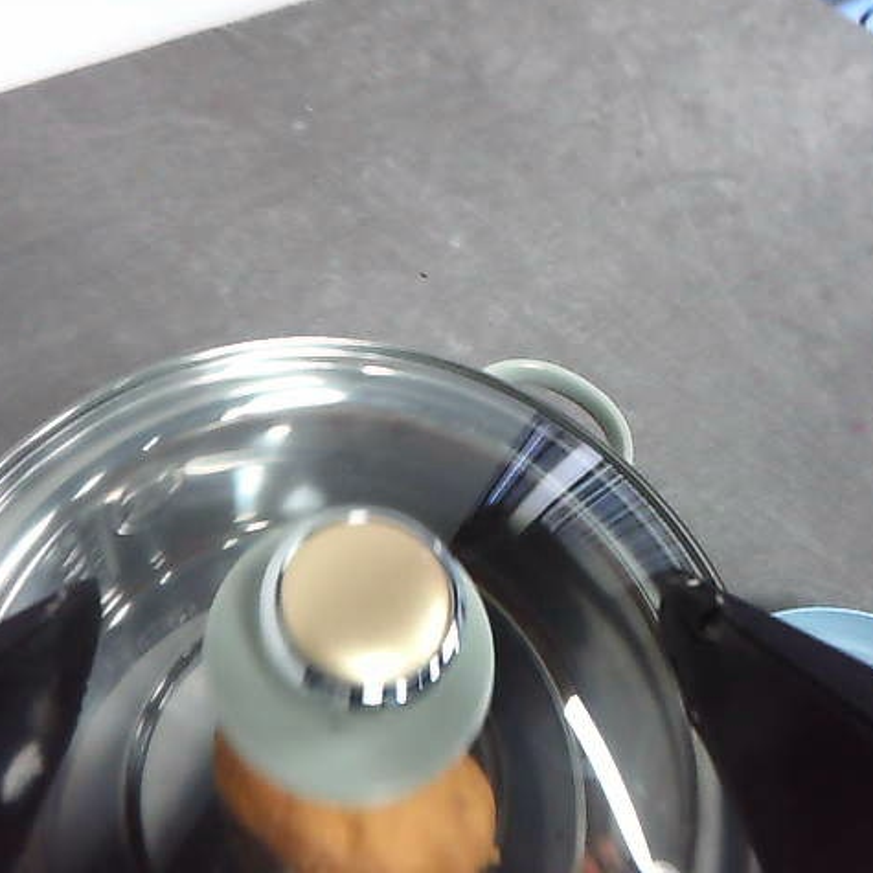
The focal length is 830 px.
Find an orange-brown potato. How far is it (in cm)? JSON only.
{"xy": [434, 831], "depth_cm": 24.5}
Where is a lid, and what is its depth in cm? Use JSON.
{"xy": [190, 467], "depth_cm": 27.7}
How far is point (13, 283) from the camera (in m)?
0.48
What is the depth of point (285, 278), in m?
0.51
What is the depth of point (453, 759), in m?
0.19
